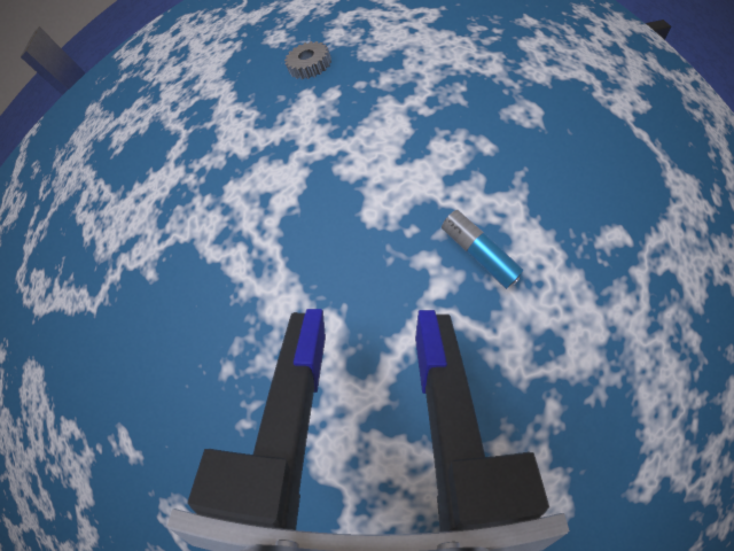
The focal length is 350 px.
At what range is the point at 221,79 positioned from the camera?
0.893 ft

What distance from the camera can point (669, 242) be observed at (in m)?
0.172

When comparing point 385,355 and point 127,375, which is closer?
point 385,355

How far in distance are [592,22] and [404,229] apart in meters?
0.298

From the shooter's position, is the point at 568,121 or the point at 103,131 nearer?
the point at 568,121

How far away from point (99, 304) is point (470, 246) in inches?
10.99

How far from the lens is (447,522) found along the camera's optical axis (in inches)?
2.74

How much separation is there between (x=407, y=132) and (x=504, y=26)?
0.156m

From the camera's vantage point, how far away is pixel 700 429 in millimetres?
137

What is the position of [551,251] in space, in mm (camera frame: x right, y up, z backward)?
(107, 14, -186)

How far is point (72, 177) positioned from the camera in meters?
0.283

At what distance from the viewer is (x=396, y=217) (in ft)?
0.676

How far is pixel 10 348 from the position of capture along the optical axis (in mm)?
242

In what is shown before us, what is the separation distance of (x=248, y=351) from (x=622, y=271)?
0.231m

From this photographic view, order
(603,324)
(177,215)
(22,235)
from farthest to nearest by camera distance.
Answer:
(22,235) → (177,215) → (603,324)

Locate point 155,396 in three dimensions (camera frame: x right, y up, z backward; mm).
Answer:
(-143, -82, -200)

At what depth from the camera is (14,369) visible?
23.4cm
